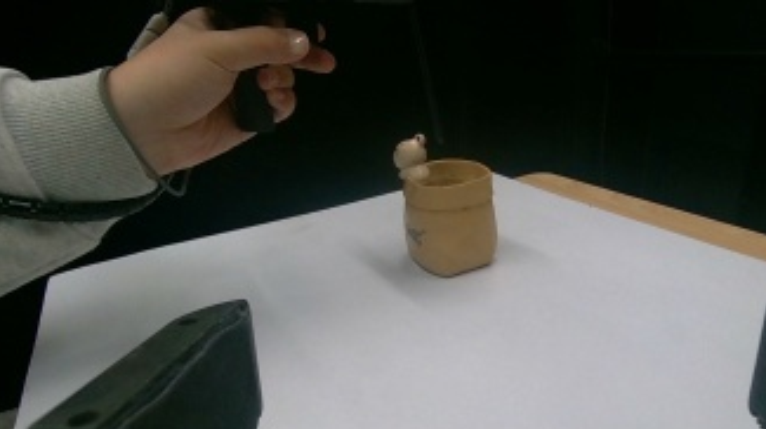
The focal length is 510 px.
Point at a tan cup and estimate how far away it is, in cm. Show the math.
Pixel: (451, 236)
Opposite edges: (405, 220), (492, 215)
Apparent span = √((492 - 405)² + (220 - 215)²) = 87 px
Real span ≈ 7.0 cm
Distance = focal length · real span / apparent span = 510 · 7.0 / 87 = 41.0 cm
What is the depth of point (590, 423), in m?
0.263
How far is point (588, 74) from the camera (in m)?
1.422
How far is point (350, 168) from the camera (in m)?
1.142
